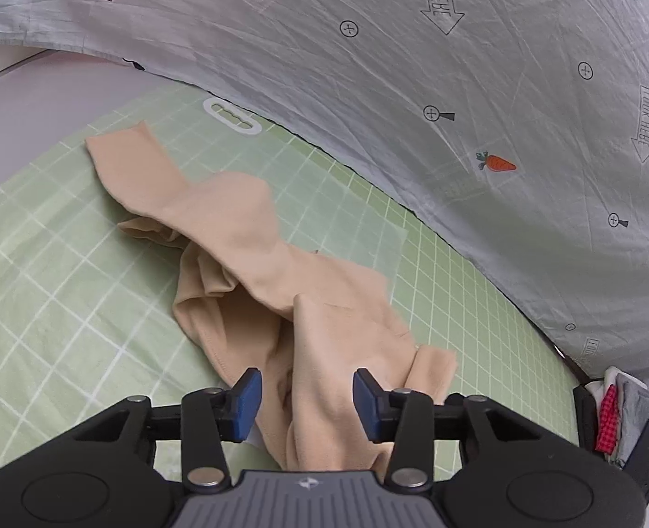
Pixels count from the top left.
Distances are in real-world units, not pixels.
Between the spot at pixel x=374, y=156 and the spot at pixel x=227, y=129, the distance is 10.4 inches.
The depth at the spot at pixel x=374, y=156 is 23.4 inches.
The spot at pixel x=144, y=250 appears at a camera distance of 11.4 inches.
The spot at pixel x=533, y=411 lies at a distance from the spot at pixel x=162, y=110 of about 31.9 inches.
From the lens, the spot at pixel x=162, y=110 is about 15.9 inches away.
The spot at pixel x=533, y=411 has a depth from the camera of 21.2 inches.
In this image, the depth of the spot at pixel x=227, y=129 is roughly 17.9 inches.
